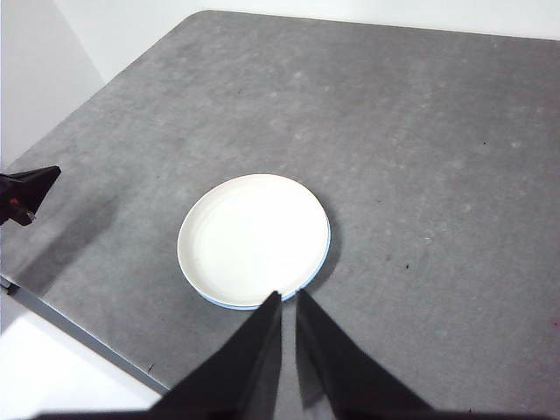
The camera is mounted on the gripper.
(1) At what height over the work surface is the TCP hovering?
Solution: 330 millimeters.
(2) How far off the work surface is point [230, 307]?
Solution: 17 millimeters.
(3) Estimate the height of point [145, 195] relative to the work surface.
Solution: 0 millimeters.
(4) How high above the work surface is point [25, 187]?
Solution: 122 millimeters.
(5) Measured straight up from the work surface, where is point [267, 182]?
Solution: 19 millimeters.
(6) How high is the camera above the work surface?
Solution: 443 millimeters.
